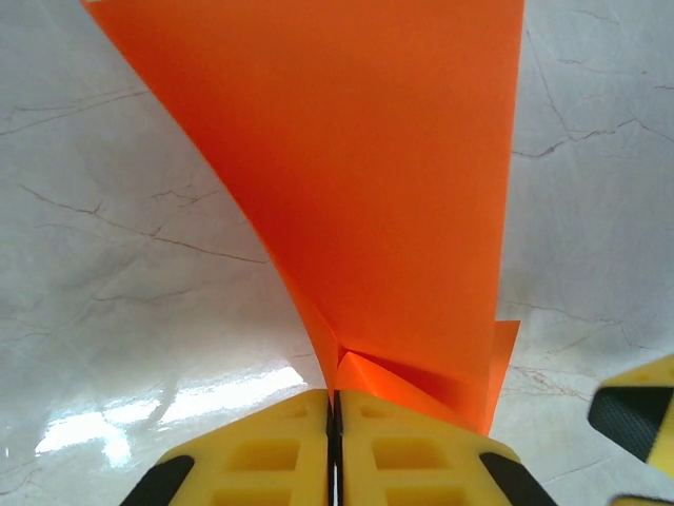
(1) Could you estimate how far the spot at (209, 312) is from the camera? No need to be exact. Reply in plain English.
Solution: In camera coordinates, the spot at (209, 312) has a depth of 117mm.
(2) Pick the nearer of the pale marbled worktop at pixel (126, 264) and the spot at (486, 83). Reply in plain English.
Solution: Of the pale marbled worktop at pixel (126, 264) and the spot at (486, 83), the one in front from the camera's view is the pale marbled worktop at pixel (126, 264).
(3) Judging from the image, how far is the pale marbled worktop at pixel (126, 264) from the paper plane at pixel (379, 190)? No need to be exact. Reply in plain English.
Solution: A straight line from the pale marbled worktop at pixel (126, 264) to the paper plane at pixel (379, 190) would be 74mm long.
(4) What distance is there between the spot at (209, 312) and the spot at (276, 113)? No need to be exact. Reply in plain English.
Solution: The vector from the spot at (209, 312) to the spot at (276, 113) has a length of 58mm.
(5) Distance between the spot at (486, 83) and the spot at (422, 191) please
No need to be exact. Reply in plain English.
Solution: The Euclidean distance from the spot at (486, 83) to the spot at (422, 191) measures 42mm.
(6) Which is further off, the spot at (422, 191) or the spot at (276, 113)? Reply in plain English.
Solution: Looking at the spot at (422, 191) and the spot at (276, 113), the one further back is the spot at (422, 191).
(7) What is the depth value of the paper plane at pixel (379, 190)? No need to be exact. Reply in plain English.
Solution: The camera sees the paper plane at pixel (379, 190) at a depth of 126mm.
